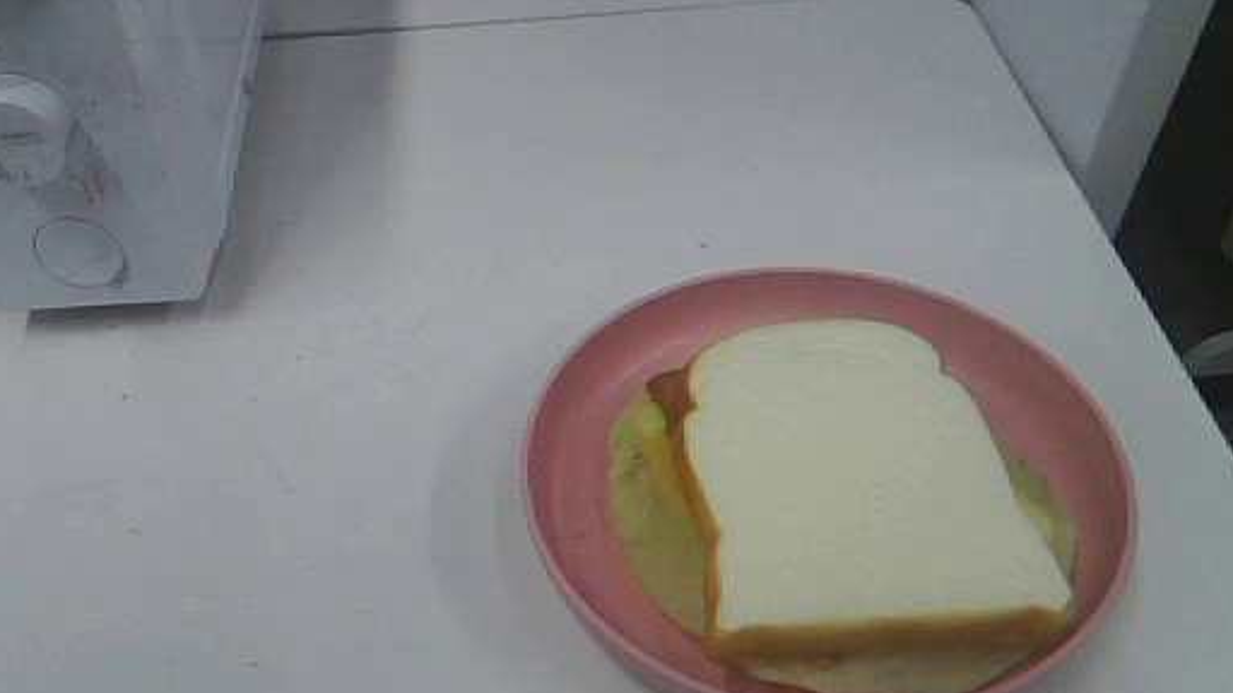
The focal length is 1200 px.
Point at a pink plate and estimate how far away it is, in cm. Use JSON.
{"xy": [559, 458], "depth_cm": 45.3}
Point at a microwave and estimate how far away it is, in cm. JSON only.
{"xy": [8, 123], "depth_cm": 43.6}
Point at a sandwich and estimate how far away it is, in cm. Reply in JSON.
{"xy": [860, 484], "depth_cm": 39.3}
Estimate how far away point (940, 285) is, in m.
0.527
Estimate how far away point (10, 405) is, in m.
0.511
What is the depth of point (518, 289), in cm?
54.0
